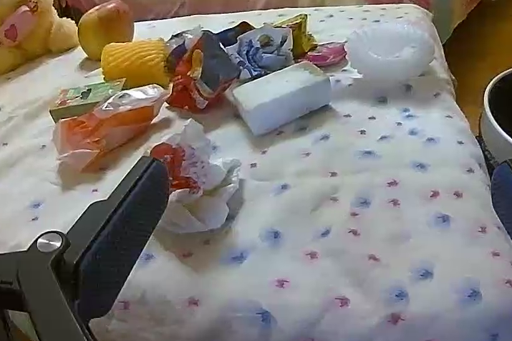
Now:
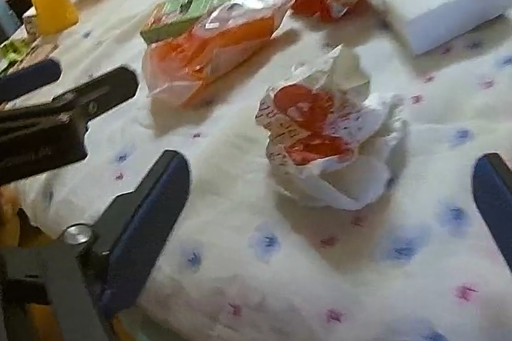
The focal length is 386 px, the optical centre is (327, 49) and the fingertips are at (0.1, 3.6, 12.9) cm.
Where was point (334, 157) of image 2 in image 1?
[186, 189]
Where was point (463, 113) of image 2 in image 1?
[286, 173]
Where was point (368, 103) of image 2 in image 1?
[213, 162]
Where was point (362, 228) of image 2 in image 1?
[210, 246]
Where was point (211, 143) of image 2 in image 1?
[106, 195]
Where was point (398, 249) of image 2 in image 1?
[235, 257]
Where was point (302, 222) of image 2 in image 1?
[170, 243]
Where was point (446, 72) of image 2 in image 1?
[277, 147]
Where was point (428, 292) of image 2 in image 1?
[256, 284]
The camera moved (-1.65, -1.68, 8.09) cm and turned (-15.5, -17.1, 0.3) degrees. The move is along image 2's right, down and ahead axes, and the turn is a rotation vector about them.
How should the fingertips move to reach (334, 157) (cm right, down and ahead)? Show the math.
In image 1: (186, 189)
Lens distortion: too large to triangulate
Depth ≈ 12.9 cm
Right of the camera = (x - centre x) × depth / focal length = (334 - 327) × 12.9 / 386 = 0.2 cm
Down from the camera = (y - centre y) × depth / focal length = (157 - 49) × 12.9 / 386 = 3.6 cm
Offset = (right, down, depth) - fingertips = (0.2, 3.6, 12.9) - (0.1, 3.6, 12.9) = (0.1, 0.0, 0.0) cm
Between the fingers? yes
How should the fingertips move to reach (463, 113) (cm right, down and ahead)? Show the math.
In image 1: (286, 173)
Lens distortion: too large to triangulate
Depth ≈ 17.4 cm
Right of the camera ≈ 6.5 cm
Down from the camera ≈ 3.0 cm
Offset = (right, down, depth) - fingertips = (6.5, 3.0, 17.4) - (0.1, 3.6, 12.9) = (6.4, -0.6, 4.5) cm
Between the fingers? no
